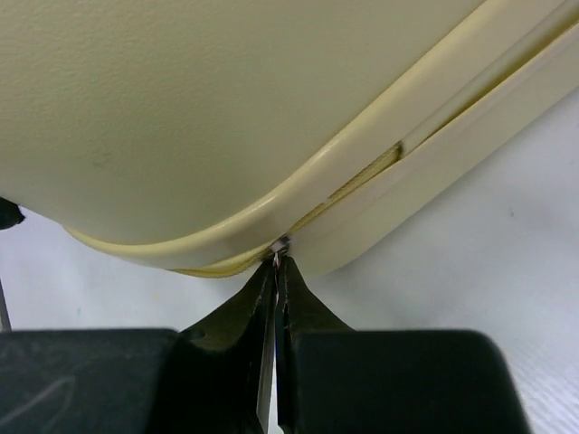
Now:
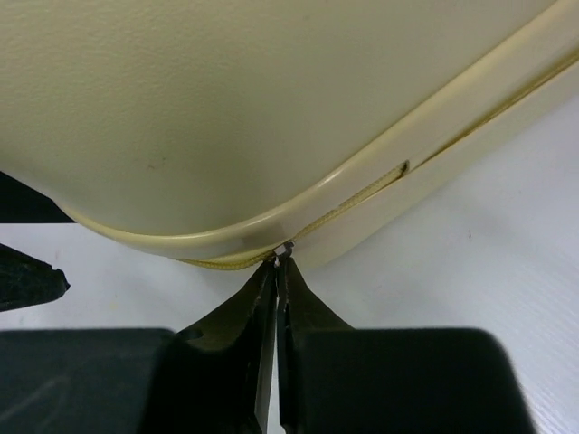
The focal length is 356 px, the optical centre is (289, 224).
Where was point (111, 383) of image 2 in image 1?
on the gripper
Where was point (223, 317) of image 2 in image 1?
on the gripper
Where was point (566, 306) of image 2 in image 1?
out of view
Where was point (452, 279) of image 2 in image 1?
[504, 260]
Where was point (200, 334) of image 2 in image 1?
on the gripper
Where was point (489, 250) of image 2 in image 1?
[550, 228]
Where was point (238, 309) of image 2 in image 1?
on the gripper
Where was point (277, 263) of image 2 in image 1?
on the gripper
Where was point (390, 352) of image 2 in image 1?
on the gripper
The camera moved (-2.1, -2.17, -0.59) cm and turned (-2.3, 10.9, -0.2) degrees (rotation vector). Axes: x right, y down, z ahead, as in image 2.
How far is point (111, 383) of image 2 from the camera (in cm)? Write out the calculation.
In image 1: it moves with the camera, so can't triangulate
Estimated depth ≈ 2.9 cm
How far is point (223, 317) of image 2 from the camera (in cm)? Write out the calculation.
In image 1: it moves with the camera, so can't triangulate
Estimated depth ≈ 8.4 cm
